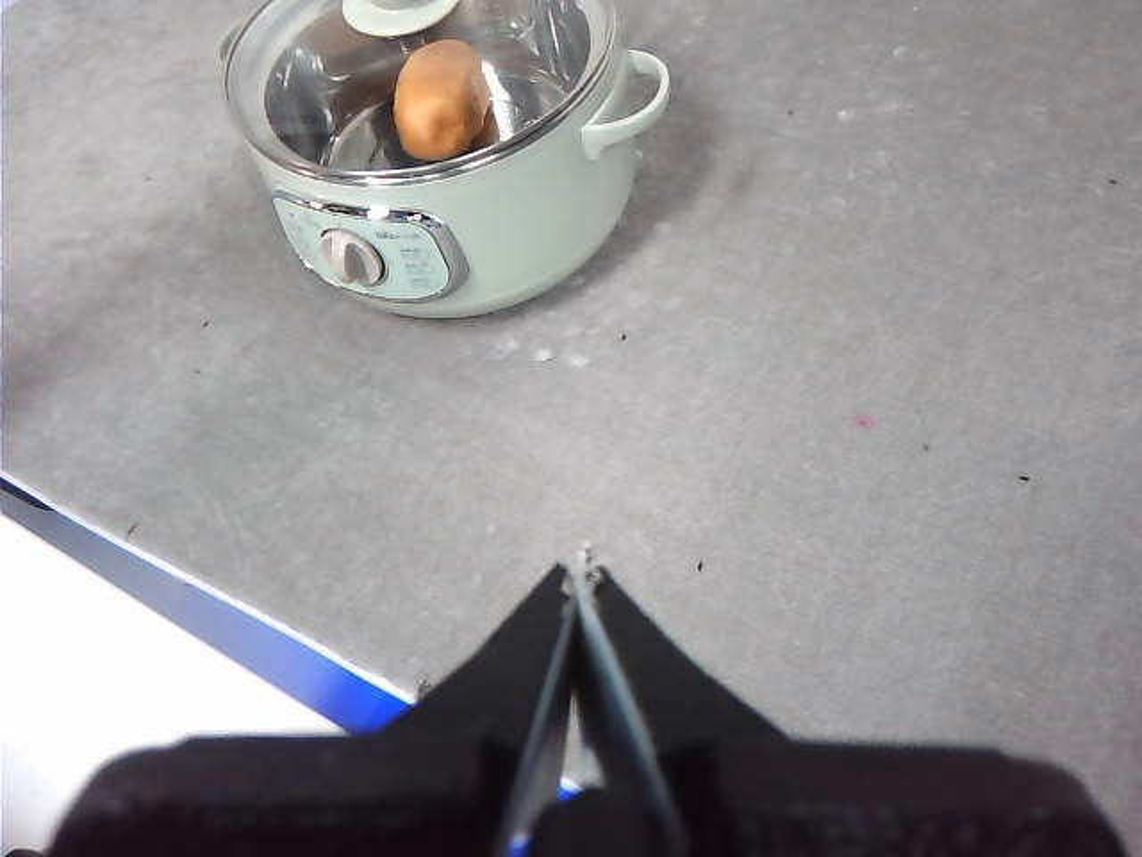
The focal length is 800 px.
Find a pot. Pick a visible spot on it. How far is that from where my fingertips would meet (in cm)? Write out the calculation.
Where the fingertips would meet: pixel (584, 581), depth ≈ 13.4 cm
Pot: pixel (445, 170), depth ≈ 43.0 cm
Ahead = object depth - fingertip depth = 43.0 - 13.4 = 29.6 cm
Right of the fingertips ≈ -7.5 cm
Down from the fingertips ≈ -16.2 cm
Total distance = √(ahead² + right² + down²) = √(29.6² + (-7.5)² + (-16.2)²) = 34.6 cm
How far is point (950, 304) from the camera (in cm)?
50.7
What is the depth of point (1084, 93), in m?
0.58
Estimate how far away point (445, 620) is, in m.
0.45
